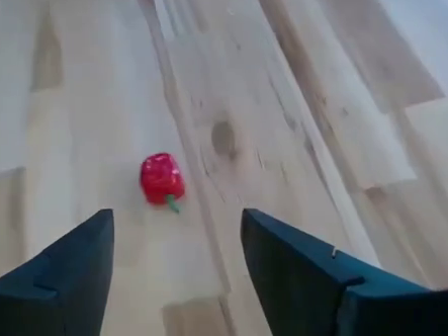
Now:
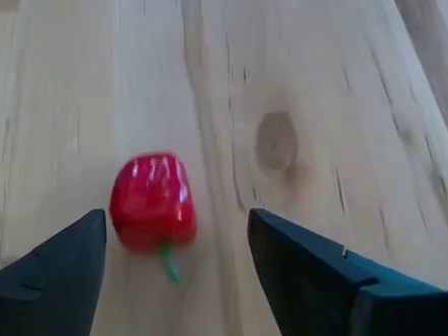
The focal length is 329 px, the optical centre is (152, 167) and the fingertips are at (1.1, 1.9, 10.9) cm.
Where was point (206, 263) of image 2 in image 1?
[193, 205]
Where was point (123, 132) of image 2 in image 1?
[137, 144]
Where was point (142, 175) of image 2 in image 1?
[152, 166]
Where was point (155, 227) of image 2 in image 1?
[163, 189]
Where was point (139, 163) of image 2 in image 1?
[150, 160]
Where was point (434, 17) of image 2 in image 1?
[303, 57]
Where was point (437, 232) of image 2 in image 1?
[311, 175]
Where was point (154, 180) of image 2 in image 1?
[159, 167]
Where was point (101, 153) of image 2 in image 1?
[126, 158]
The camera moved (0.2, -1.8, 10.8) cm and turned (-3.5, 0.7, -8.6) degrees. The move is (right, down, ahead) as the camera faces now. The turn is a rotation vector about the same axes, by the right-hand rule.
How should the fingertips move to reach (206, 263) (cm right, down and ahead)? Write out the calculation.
Same point in image 1: (193, 205)
Lens distortion: small
Corrected for the turn = (193, 205) rotated by (3.5, -0.7, 8.6) degrees = (184, 190)
Disparity in y = 190 − 263 = -73 px
Pixels from centre = 190 − 167 = 23 px
Depth = (focal length × move down − pixels from centre × move ahead) ÷ disparity = (329 × (-1.8) − 23 × 10.8) ÷ (-73) = (-592.2 − 248.4) ÷ (-73) = -840.6 ÷ (-73) = 11.5 cm
Right of the camera = (x − centre x) × depth ÷ focal length = (206 − 152) × 11.5 ÷ 329 = 1.9 cm
Down from the camera = (y − centre y) × depth ÷ focal length = (263 − 167) × 11.5 ÷ 329 = 3.4 cm
Offset = (right, down, depth) − fingertips = (1.9, 3.4, 11.5) − (1.1, 1.9, 10.9) = (0.8, 1.5, 0.6) cm
Between the fingers? maybe
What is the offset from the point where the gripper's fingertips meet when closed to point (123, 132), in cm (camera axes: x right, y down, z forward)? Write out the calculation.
Same point in image 1: (137, 144)
Lens distortion: small
Corrected for the turn = (137, 144) rotated by (3.5, -0.7, 8.6) degrees = (138, 121)
Disparity in x = 138 − 123 = 15 px
Pixels from centre = 138 − 152 = -14 px
Depth = (focal length × move right − pixels from centre × move ahead) ÷ disparity = (329 × 0.2 − (-14) × 10.8) ÷ 15 = (65.8 − (-151.2)) ÷ 15 = 217 ÷ 15 = 14.5 cm
Right of the camera = (x − centre x) × depth ÷ focal length = (123 − 152) × 14.5 ÷ 329 = -1.3 cm
Down from the camera = (y − centre y) × depth ÷ focal length = (132 − 167) × 14.5 ÷ 329 = -1.5 cm
Offset = (right, down, depth) − fingertips = (-1.3, -1.5, 14.5) − (1.1, 1.9, 10.9) = (-2.4, -3.4, 3.6) cm
Between the fingers? no
